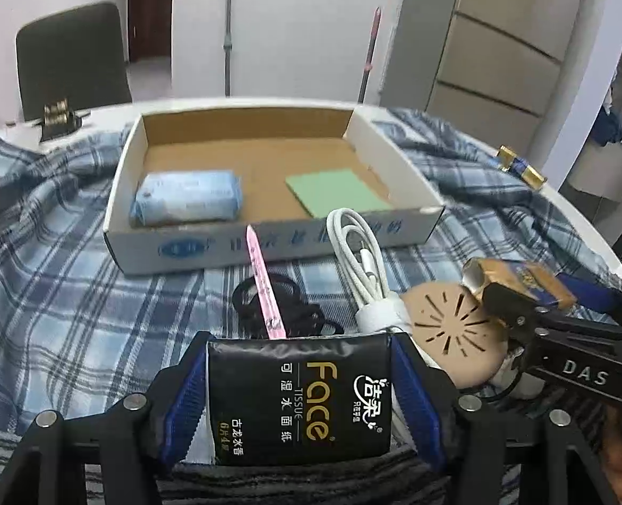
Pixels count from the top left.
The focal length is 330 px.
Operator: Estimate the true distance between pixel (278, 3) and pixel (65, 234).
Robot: About 51.1 in.
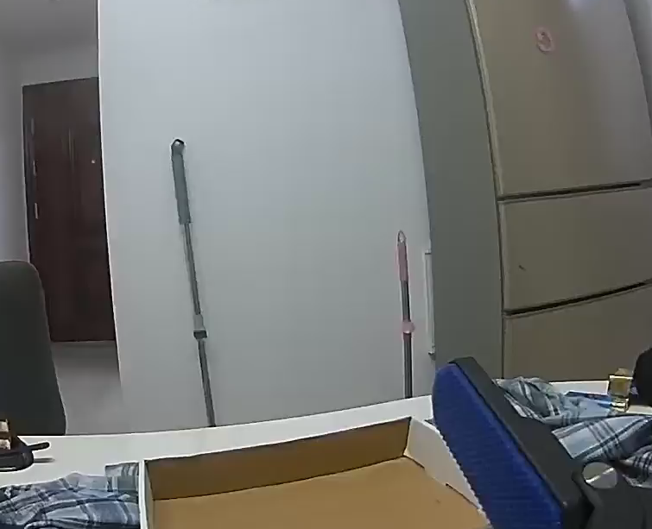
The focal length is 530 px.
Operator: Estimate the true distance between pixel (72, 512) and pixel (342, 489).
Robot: About 8.4 in.
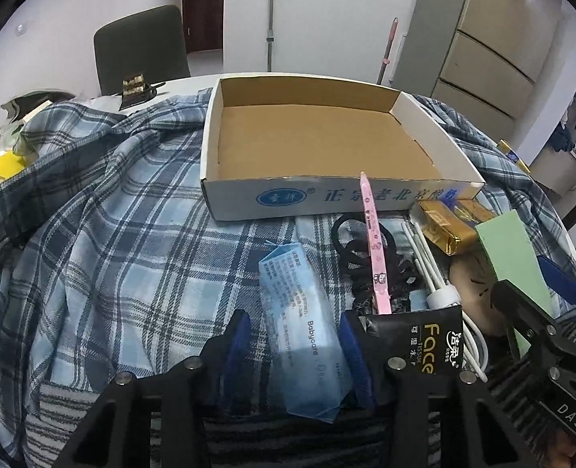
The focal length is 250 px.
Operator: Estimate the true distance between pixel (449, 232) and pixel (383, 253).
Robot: About 2.2 in.
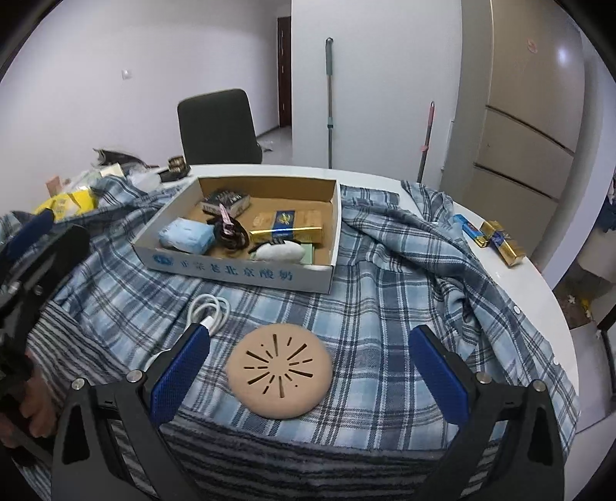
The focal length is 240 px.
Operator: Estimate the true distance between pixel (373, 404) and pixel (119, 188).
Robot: About 20.1 in.
